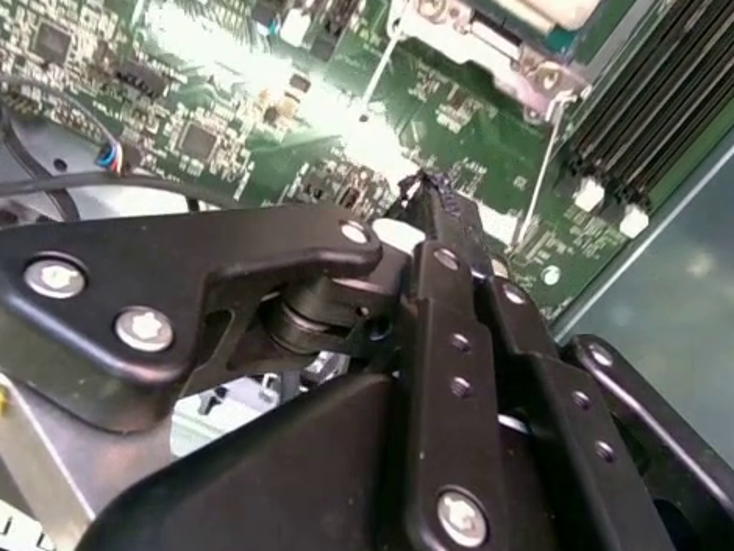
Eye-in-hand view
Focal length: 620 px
- Distance from pixel (185, 130) to pixel (366, 492)? [meters]
- 0.193 metres
- Distance from pixel (467, 33) to pixel (85, 178)? [meters]
- 0.147 metres
- Distance from pixel (264, 156) to pixel (659, 0)? [meters]
- 0.146 metres
- Which is the closer of the two, pixel (264, 156) or pixel (659, 0)?
- pixel (659, 0)
- Looking at this photo, what's the depth of pixel (366, 492)? [meters]
- 0.070 metres
- I need to know which is nearer the camera, pixel (467, 33) or pixel (85, 178).
- pixel (467, 33)
- Quick one: depth of pixel (185, 130)? [meters]
- 0.233 metres
- Camera distance of pixel (255, 91)? [meters]
- 0.223 metres
